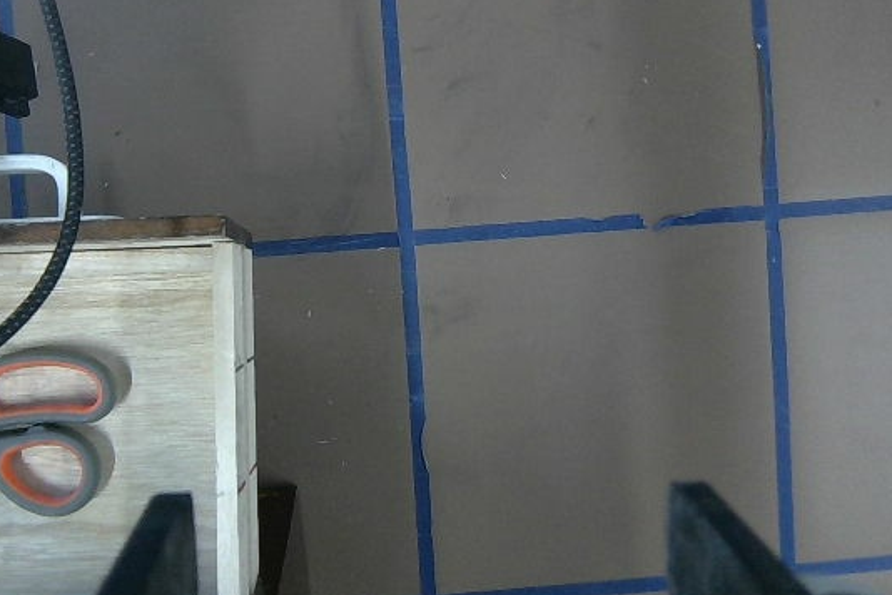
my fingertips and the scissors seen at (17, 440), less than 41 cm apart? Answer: Yep
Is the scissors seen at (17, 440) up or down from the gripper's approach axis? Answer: Down
